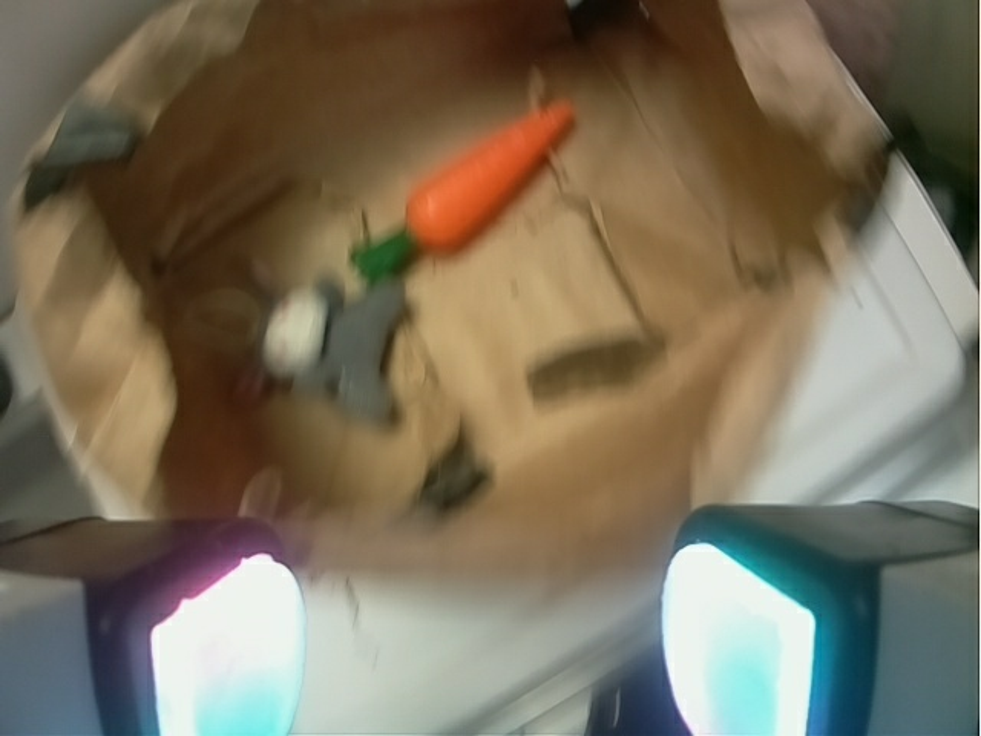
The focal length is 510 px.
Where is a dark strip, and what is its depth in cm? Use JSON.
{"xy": [592, 364], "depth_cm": 23.2}
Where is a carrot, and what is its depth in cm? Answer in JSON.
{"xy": [483, 181], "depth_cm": 22.6}
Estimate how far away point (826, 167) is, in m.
0.136
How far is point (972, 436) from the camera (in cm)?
22.9
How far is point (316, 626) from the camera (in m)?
0.229
